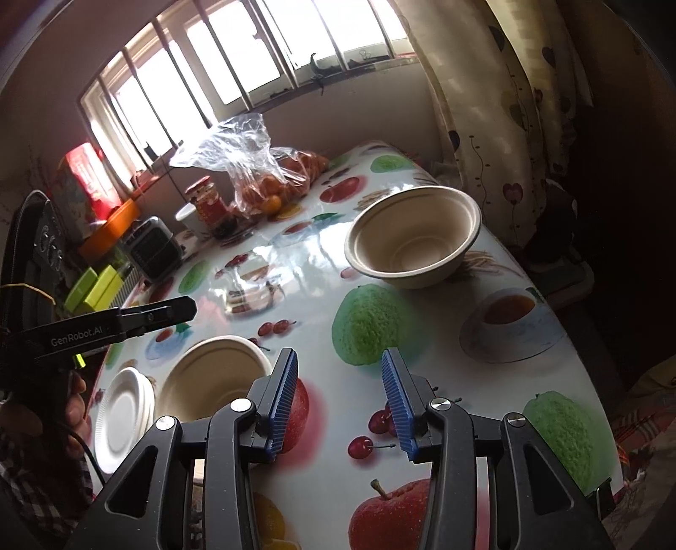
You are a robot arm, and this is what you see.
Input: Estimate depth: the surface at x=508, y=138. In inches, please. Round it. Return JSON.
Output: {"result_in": 13}
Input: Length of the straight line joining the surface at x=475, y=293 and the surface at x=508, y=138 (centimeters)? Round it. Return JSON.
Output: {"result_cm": 34}
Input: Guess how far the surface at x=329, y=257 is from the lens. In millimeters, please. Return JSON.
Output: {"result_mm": 331}
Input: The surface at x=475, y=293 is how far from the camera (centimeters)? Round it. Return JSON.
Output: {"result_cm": 21}
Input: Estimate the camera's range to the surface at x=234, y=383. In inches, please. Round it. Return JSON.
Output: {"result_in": 9}
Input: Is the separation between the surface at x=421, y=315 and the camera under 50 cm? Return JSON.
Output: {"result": true}
